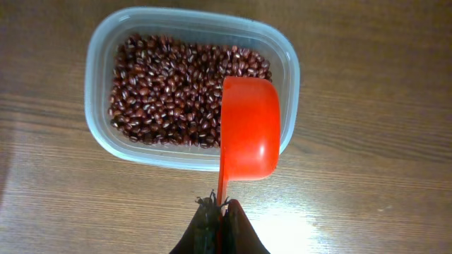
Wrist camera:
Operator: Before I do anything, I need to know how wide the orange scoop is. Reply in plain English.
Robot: About 0.025 m across.
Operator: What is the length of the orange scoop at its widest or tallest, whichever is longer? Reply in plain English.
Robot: About 0.048 m, I think.
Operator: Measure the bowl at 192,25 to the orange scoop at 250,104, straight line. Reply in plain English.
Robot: Somewhere around 0.108 m.
